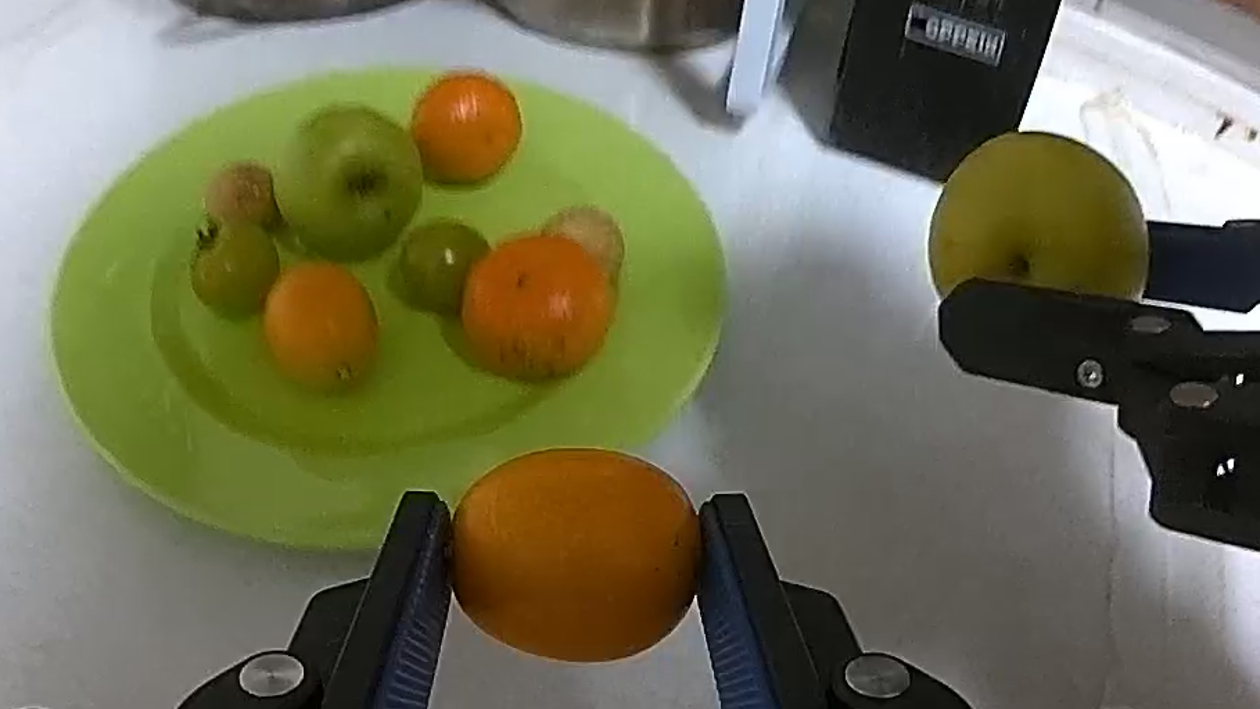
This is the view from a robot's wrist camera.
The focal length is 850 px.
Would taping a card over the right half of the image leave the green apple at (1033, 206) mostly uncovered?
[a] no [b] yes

a

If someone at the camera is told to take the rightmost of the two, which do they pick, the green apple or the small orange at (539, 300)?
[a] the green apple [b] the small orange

a

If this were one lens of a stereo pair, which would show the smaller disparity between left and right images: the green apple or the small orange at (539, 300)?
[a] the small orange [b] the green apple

a

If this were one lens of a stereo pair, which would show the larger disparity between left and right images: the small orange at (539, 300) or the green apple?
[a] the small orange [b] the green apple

b

